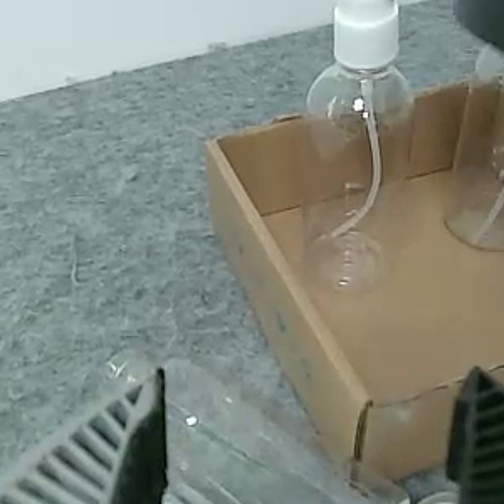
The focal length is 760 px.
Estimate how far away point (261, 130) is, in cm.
30.9
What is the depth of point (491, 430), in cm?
10.5
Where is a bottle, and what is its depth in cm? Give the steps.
Location: (357, 140)
Opposite edges: (308, 111), (411, 117)
Apparent span = √((411 - 308)² + (117 - 111)²) = 103 px
True span ≈ 3.6 cm
Depth = focal length × true span / apparent span = 760 × 3.6 / 103 = 26.6 cm
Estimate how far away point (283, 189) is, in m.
0.331
